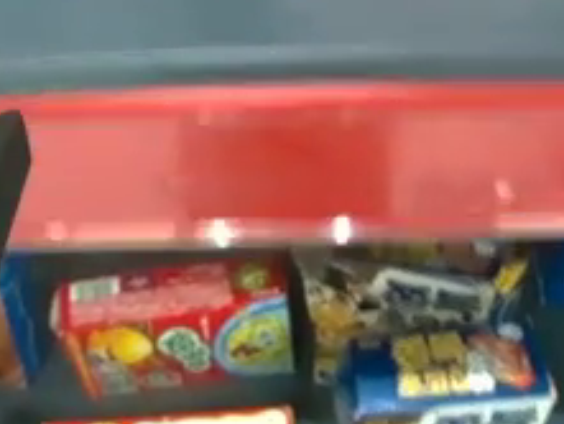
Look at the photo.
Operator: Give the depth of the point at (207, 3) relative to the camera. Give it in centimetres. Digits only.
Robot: 23.2
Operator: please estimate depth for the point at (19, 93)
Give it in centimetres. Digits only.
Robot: 22.1
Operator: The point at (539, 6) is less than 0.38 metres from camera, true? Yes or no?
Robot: Yes.
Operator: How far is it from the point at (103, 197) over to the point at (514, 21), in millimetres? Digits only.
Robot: 119
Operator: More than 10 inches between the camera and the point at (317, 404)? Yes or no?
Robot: Yes.
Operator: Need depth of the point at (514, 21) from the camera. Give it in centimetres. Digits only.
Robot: 22.6
